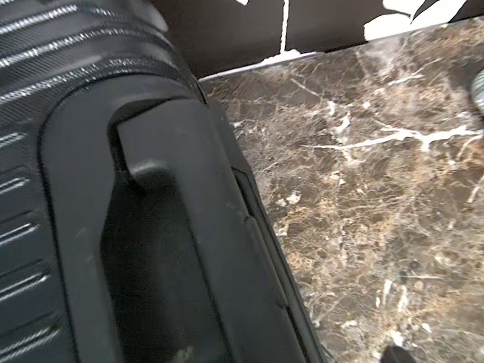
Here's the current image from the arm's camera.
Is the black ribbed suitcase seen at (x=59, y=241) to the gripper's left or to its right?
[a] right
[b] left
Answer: b
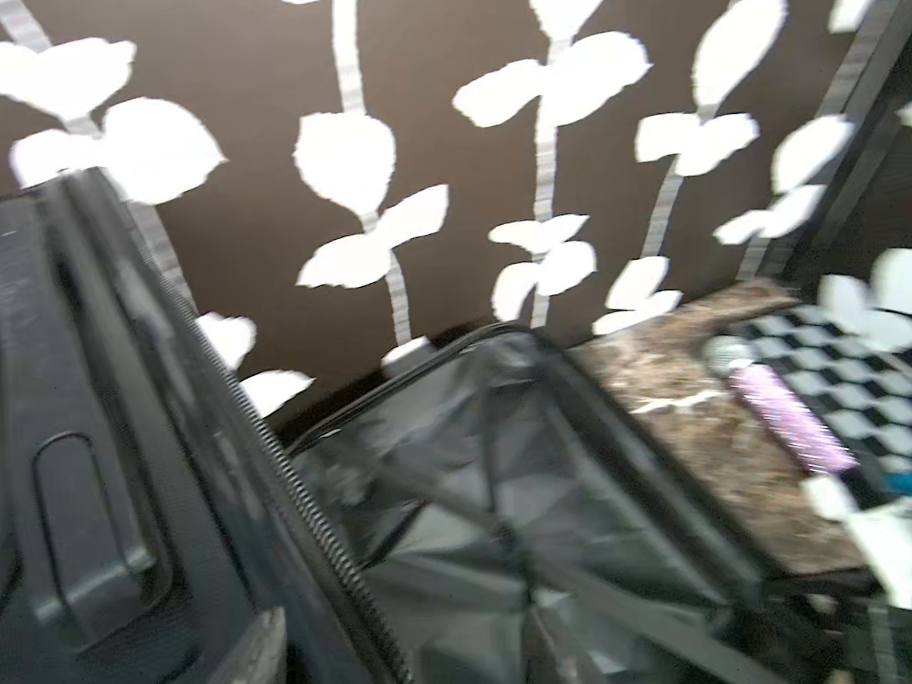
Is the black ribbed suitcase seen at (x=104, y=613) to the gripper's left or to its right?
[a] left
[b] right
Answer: a
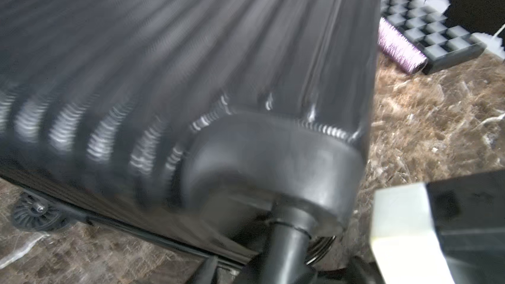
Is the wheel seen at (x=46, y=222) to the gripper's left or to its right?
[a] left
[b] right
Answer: a
